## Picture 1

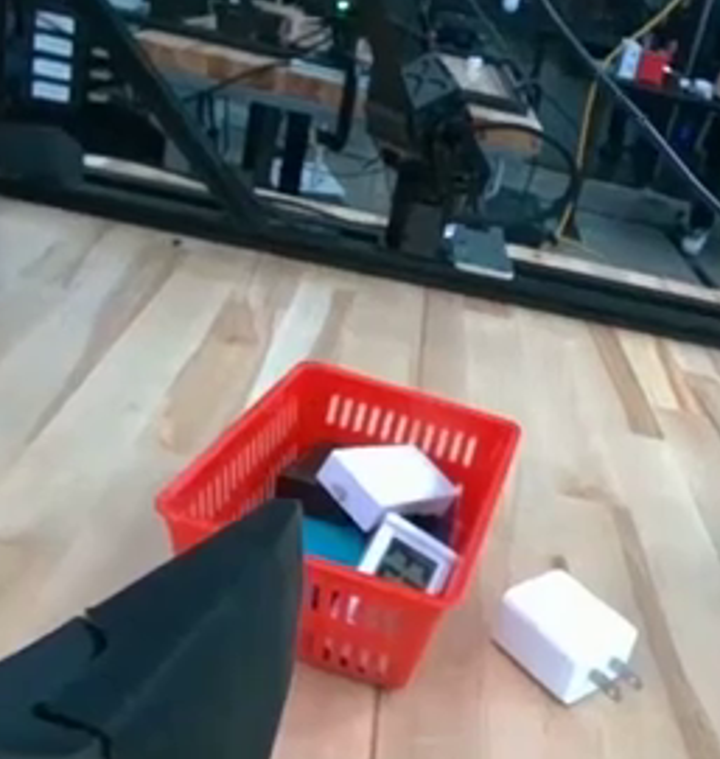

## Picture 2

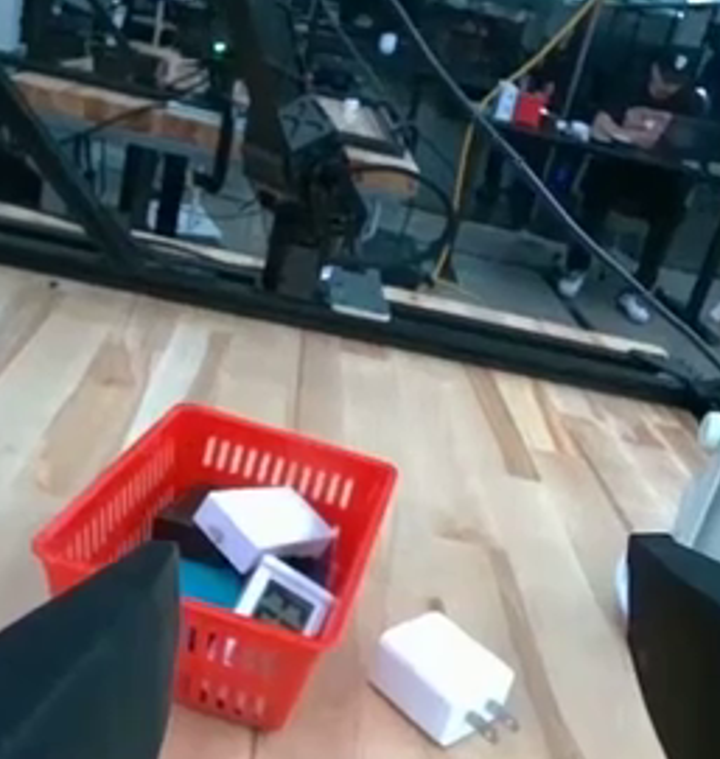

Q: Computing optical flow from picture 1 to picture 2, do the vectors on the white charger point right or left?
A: Left
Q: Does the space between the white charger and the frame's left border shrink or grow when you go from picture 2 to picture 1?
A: Grow
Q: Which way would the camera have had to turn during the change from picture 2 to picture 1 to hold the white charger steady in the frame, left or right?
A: Right
